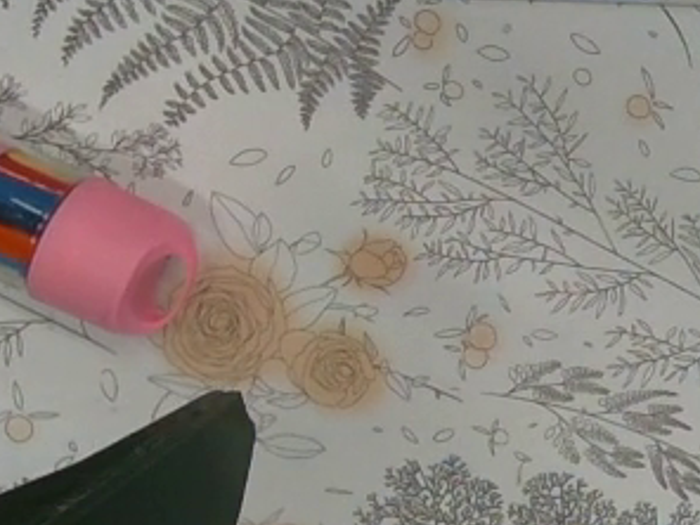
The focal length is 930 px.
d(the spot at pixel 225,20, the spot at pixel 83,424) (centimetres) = 14.6
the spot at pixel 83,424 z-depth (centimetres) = 33.5
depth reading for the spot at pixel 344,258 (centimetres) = 32.6
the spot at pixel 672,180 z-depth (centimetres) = 31.7
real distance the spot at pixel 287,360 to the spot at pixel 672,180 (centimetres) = 14.9
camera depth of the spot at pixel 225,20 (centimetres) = 32.4
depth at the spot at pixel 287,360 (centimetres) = 33.0
